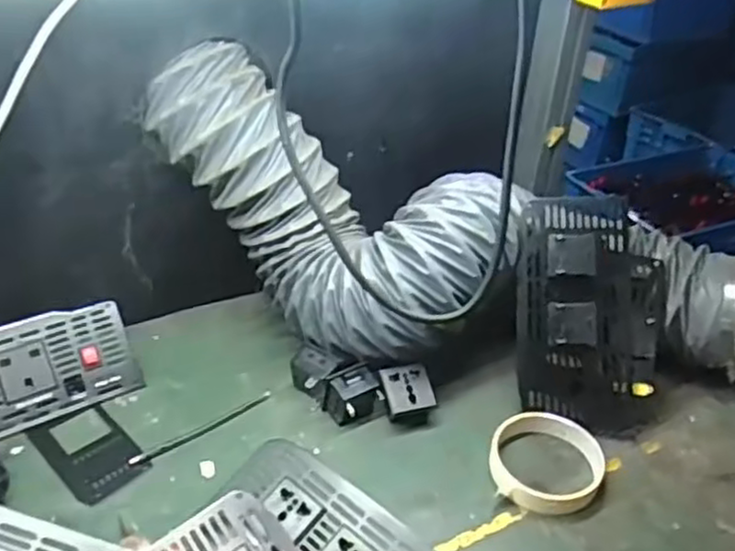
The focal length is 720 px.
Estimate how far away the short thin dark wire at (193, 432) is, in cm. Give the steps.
Endpoints: (129, 465), (270, 396)
Physical size: about 12.5 cm
Apparent size = sqrt((270 - 129)^2 + (465 - 396)^2) = 157 px
Distance from the camera = focal length * physical size / apparent size = 720 * 12.5 / 157 = 57.3 cm
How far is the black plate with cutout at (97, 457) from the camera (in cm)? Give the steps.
Endpoints: (53, 421), (111, 494)
Physical size: about 7.1 cm
Apparent size = sqrt((111 - 53)^2 + (494 - 421)^2) = 93 px
Distance from the camera = focal length * physical size / apparent size = 720 * 7.1 / 93 = 55.0 cm
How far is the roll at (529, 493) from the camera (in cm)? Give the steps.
Endpoints: (488, 463), (606, 463)
Physical size: about 9.0 cm
Apparent size = 606 - 488 = 118 px
Distance from the camera = focal length * physical size / apparent size = 720 * 9.0 / 118 = 54.9 cm
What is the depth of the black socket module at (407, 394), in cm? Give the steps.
Endpoints: (403, 365), (417, 425)
Physical size: about 5.1 cm
Apparent size = sqrt((417 - 403)^2 + (425 - 365)^2) = 62 px
Distance from the camera = focal length * physical size / apparent size = 720 * 5.1 / 62 = 59.2 cm
